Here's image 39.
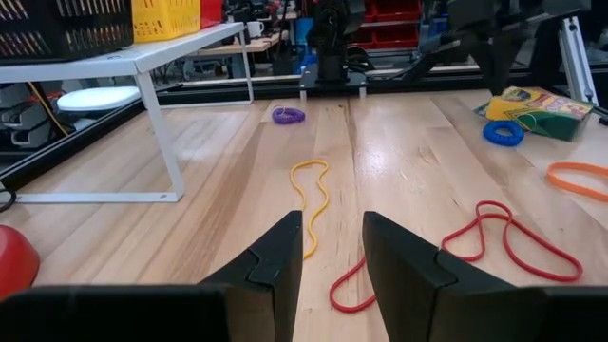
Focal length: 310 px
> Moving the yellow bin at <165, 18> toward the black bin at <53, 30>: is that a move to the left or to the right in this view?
left
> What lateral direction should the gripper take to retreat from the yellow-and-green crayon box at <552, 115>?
left
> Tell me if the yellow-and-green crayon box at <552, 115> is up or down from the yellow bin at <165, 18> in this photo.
down
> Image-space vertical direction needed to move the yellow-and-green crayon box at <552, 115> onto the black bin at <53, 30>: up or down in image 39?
up
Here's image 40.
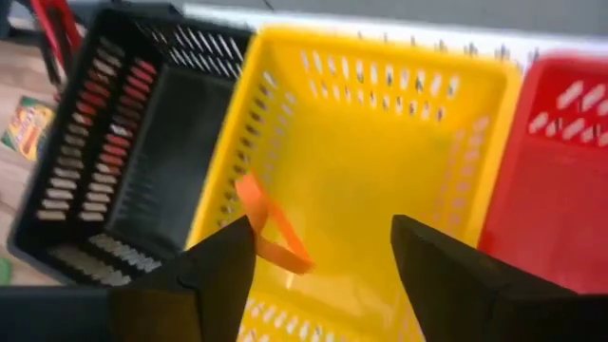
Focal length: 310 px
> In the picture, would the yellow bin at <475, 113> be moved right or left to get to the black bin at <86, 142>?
left
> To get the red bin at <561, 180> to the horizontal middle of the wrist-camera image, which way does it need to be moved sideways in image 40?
left
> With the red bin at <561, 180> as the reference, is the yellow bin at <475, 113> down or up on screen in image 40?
up
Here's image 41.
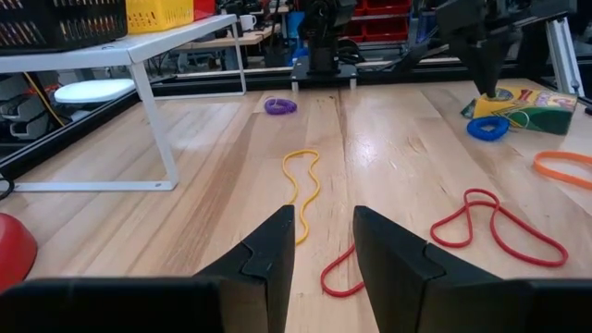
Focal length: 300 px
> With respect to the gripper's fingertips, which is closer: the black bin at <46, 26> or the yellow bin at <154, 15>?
the black bin
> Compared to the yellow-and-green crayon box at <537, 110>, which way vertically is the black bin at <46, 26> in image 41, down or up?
up
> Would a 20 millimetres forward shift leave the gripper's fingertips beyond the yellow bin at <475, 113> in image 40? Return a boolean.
false
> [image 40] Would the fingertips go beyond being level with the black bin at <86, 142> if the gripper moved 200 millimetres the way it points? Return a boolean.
true
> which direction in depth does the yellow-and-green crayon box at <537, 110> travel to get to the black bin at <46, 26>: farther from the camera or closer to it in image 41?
closer
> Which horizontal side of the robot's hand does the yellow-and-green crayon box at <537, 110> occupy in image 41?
right
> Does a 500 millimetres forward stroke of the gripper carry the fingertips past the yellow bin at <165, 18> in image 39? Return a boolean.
true
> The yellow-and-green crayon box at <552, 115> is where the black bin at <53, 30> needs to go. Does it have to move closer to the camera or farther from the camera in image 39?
farther
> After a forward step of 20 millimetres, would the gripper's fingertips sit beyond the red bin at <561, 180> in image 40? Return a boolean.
false
